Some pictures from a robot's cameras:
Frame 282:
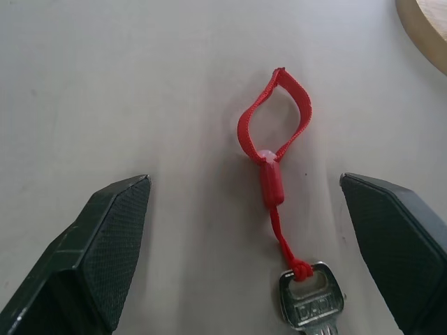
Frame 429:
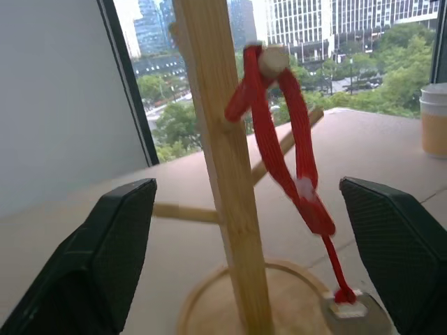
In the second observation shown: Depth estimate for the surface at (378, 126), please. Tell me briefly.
Roughly 563 mm from the viewpoint.
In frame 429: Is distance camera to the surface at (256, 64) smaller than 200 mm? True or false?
True
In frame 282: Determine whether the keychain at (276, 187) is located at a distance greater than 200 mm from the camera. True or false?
False
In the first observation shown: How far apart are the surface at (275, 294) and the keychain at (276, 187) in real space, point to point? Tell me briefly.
39 mm or so.
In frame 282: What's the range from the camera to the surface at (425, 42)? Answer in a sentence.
It's about 167 mm away.
